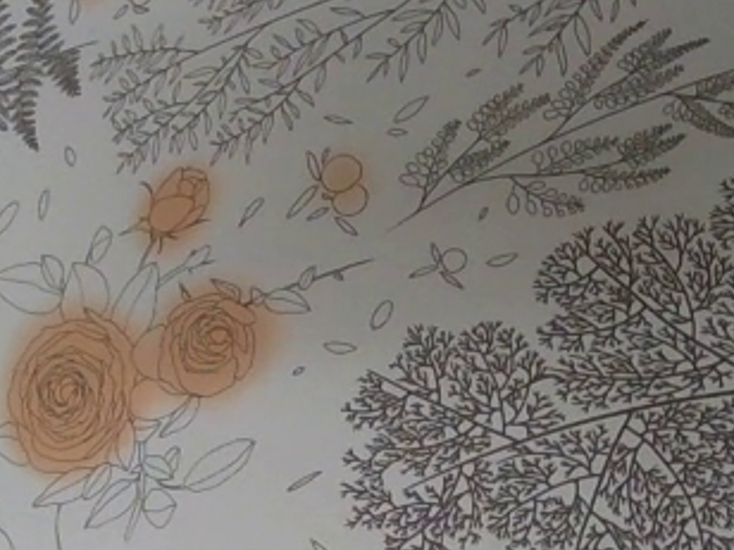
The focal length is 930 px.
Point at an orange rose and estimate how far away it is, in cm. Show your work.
Position in the image: (77, 375)
Edges: (66, 471), (77, 317)
Size in the image = sqrt((77 - 66)**2 + (471 - 317)**2) = 154 px
Physical size ~ 4.1 cm
Depth = focal length * physical size / size in the image = 930 * 4.1 / 154 = 24.8 cm
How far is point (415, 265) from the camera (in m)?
0.215
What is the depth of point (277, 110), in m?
0.236
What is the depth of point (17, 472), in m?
0.248
